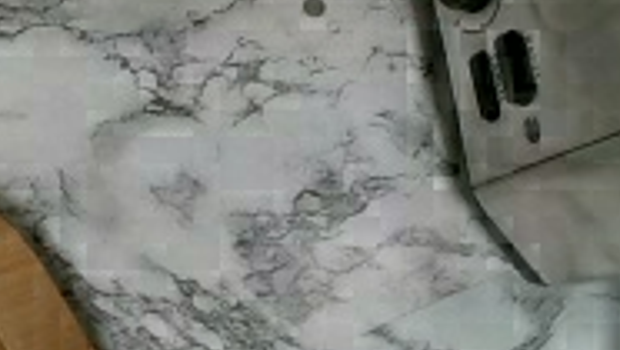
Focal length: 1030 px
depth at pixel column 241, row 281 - 26 cm
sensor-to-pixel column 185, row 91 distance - 27 cm
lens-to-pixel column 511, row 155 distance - 23 cm
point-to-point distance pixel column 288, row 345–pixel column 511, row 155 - 8 cm
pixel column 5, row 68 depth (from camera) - 26 cm
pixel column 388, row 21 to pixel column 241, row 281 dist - 8 cm
